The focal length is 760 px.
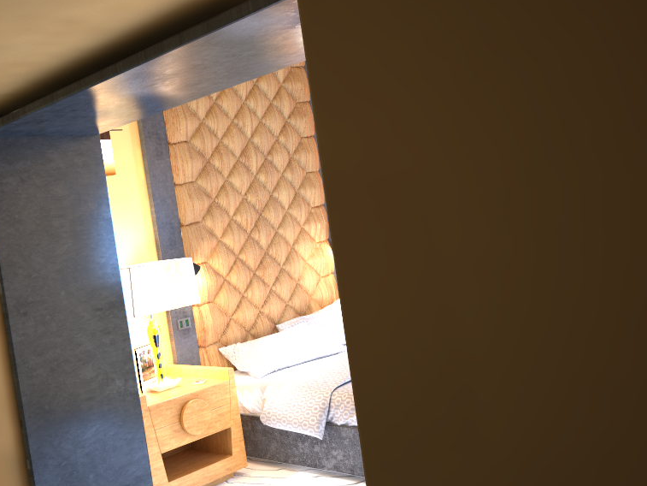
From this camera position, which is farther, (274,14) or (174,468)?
(174,468)

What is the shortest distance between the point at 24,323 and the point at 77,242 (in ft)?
1.46

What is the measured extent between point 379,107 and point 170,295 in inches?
148

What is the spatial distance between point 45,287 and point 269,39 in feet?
5.66

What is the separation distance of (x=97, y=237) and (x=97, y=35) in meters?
1.48

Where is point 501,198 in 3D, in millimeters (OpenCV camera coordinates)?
(214, -54, 924)

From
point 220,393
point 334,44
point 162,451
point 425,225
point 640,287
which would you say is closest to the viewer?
point 640,287

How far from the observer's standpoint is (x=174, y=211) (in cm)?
533

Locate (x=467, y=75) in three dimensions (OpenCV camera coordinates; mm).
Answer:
(175, -204, 935)

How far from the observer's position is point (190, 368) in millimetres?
5025

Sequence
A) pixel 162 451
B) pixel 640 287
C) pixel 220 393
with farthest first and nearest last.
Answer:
pixel 220 393 → pixel 162 451 → pixel 640 287

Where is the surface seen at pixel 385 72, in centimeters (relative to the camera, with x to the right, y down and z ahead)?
(8, -23, 102)

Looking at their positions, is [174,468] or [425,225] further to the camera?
[174,468]

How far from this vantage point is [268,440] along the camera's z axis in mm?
4867

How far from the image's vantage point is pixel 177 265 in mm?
4672

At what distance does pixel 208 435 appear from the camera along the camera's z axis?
4.90 metres

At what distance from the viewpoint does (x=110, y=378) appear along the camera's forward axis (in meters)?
3.54

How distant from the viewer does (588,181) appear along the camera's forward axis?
0.85 meters

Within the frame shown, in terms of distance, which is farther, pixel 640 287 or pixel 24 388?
pixel 24 388

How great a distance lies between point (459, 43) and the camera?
36.9 inches

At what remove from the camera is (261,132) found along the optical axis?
5.95 m

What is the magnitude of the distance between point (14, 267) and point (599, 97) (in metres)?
2.93

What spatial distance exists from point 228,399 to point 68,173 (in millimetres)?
1911
